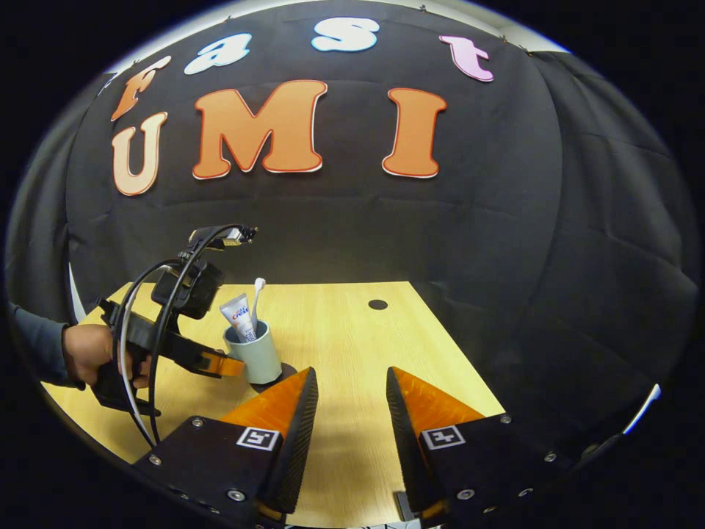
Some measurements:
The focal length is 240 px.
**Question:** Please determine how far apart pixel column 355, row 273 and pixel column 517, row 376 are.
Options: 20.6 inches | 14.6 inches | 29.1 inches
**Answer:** 29.1 inches

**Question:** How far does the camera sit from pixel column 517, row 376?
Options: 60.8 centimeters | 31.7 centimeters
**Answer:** 60.8 centimeters

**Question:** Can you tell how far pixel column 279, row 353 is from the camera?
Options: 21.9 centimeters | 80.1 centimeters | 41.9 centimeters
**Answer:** 41.9 centimeters

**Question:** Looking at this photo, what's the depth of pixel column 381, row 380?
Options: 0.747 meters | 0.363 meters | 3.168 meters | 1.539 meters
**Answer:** 0.363 meters

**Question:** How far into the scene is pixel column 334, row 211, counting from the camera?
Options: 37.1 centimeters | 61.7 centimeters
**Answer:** 61.7 centimeters

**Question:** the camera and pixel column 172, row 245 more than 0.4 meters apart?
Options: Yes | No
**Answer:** Yes

